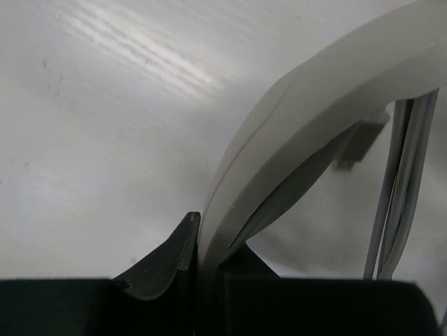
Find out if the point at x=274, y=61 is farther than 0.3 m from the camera no
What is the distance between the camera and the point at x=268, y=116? Measured from the camera, the point at x=268, y=116 is 0.087 m away.
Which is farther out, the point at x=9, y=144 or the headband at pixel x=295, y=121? Checking the point at x=9, y=144 against the headband at pixel x=295, y=121, the farther from the camera turns out to be the point at x=9, y=144.
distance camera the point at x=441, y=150 The distance from the camera to the point at x=441, y=150 is 0.211 m.
